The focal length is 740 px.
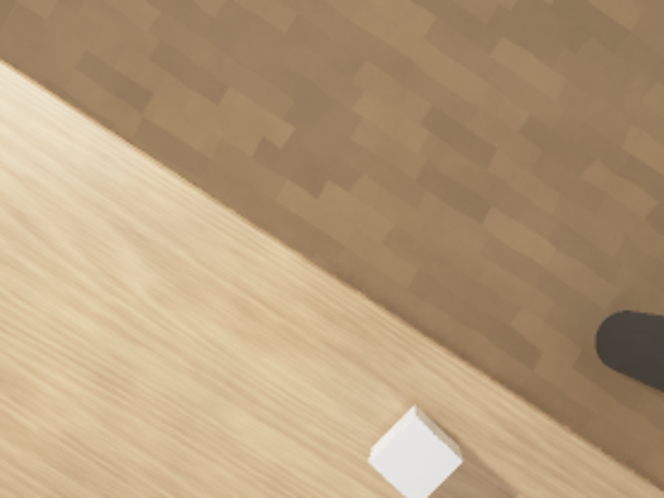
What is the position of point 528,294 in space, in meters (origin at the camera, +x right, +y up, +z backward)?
(0.285, -0.066, -1.055)

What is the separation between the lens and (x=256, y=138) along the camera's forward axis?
110.3 centimetres

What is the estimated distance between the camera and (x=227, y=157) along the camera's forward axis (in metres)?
1.11

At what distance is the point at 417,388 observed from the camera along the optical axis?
439 mm

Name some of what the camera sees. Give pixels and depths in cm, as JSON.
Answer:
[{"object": "cube", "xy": [415, 455], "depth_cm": 40.0}]

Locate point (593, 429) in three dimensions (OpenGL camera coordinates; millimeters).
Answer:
(386, -264, -1036)

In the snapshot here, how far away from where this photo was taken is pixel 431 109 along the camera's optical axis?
1080 millimetres

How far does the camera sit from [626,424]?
103.2 cm

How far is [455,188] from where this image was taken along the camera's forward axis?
1.07 meters

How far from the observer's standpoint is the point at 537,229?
1.06 meters

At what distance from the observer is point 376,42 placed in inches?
42.96
